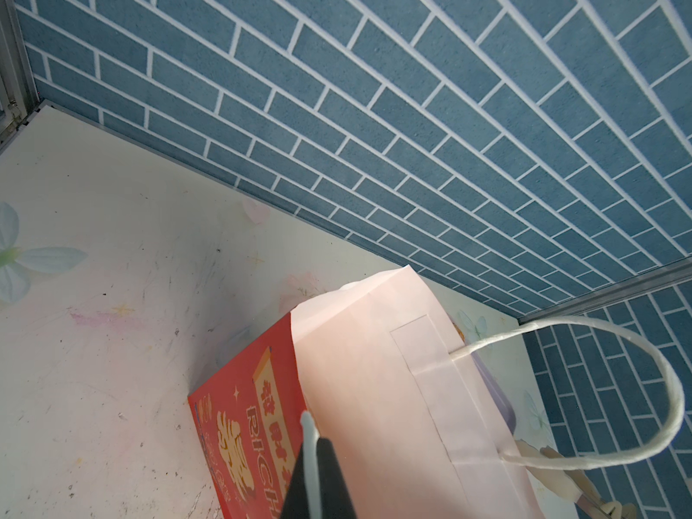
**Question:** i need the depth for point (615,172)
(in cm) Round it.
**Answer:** 54 centimeters.

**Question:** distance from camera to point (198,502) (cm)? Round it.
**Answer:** 28 centimeters.

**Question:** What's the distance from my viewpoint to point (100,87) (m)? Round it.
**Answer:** 0.41 meters.

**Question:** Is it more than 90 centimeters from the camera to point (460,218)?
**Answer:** No.

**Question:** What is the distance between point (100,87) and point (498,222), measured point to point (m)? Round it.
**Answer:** 0.71 meters.

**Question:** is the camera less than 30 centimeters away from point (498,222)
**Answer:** No.

